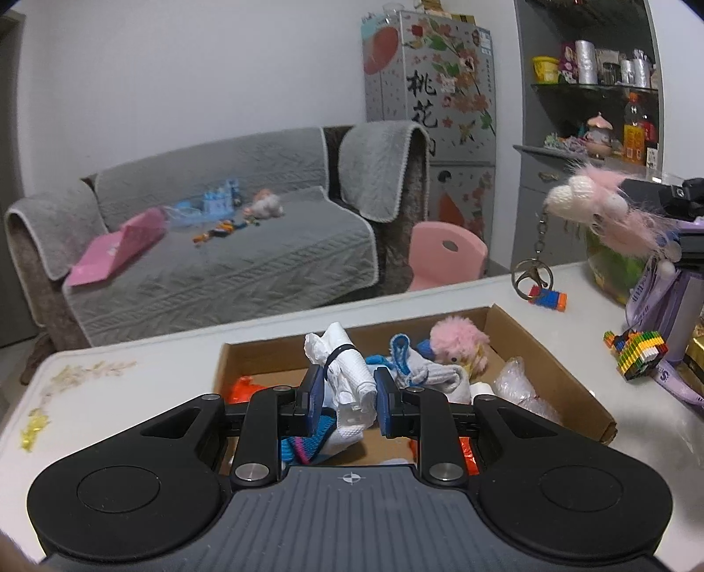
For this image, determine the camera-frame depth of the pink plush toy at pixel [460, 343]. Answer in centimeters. Maybe 32.0 cm.
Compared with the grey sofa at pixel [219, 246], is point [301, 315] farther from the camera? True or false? False
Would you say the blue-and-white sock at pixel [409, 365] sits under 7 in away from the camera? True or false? False
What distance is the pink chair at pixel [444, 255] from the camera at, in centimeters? Maybe 86.4 cm.
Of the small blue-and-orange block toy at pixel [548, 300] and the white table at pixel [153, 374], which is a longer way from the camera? That would be the small blue-and-orange block toy.
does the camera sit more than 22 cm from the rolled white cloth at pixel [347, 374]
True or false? False
